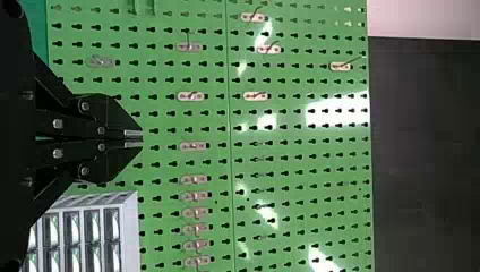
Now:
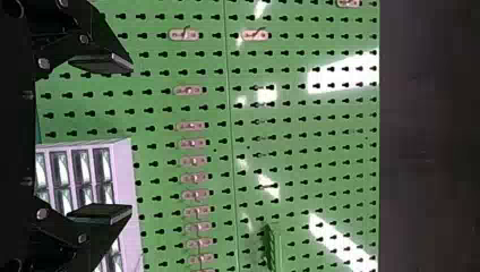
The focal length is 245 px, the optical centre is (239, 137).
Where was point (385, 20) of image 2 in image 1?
[375, 79]
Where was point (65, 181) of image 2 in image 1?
[75, 240]
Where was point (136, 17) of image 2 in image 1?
[148, 81]
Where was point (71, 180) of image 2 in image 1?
[82, 239]
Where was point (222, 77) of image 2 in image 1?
[224, 134]
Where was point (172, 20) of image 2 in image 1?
[181, 83]
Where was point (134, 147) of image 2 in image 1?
[140, 199]
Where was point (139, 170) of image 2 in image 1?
[144, 221]
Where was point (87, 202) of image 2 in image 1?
[95, 260]
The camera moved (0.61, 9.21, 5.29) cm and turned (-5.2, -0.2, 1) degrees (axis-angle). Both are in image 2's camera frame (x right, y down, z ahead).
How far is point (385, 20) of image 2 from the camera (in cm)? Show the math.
Match in image 1: (375, 79)
Lens distortion: small
Without the rotation = (375, 79) rotated by (5.2, 0.2, -1) degrees = (379, 52)
Shift in y = 52 - 20 = 32 px
Pixels from centre = 52 - 137 = -85 px
Depth = (focal length · move down - pixels from centre · move ahead) / shift = (245 · 9.21 - (-85) · 5.29) / 32 = (2256.45 - (-449.65)) / 32 = 2706.1 / 32 = 84.6 cm
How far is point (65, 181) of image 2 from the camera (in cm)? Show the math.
Match in image 1: (75, 240)
Lens distortion: small
Without the rotation = (75, 240) rotated by (5.2, 0.2, -1) degrees = (83, 217)
Shift in y = 217 - 181 = 36 px
Pixels from centre = 217 - 137 = 80 px
Depth = (focal length · move down - pixels from centre · move ahead) / shift = (245 · 9.21 - 80 · 5.29) / 36 = (2256.45 - 423.2) / 36 = 1833.25 / 36 = 50.9 cm
